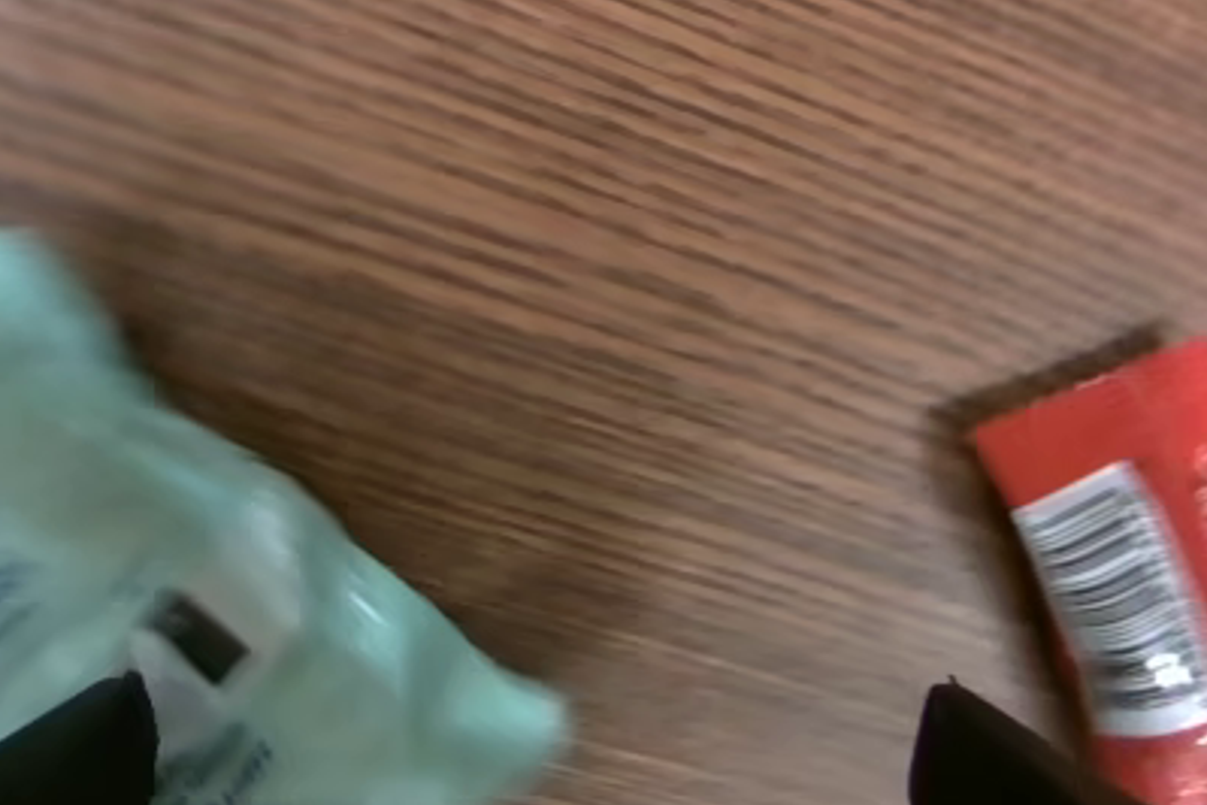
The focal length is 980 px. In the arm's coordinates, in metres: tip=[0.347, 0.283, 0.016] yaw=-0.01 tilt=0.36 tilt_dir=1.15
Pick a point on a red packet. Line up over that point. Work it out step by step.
Red packet: pixel (1108, 461)
Spot straight below the gripper: (500, 633)
Error right in the picture ≈ 0.075 m
Error up in the picture ≈ 0.022 m
Picture right, in the arm's axes = (cos(yaw), sin(yaw)) = (cos(-0.01), sin(-0.01)) = (1.000, -0.010)
Picture up, in the arm's axes = (-sin(yaw), cos(yaw)) = (0.010, 1.000)
Move = error right × picture right + error up × picture up = 0.075 × (1.000, -0.010) + 0.022 × (0.010, 1.000) = (0.075, 0.021) m
Target = tip + move = (0.347, 0.283) + (0.075, 0.021) = (0.422, 0.304) m
Length of the move = √(0.075² + 0.021²) = 0.078 m
Lined up before the move (within 0.02 m)? 0.078 ≥ 0.02, so no
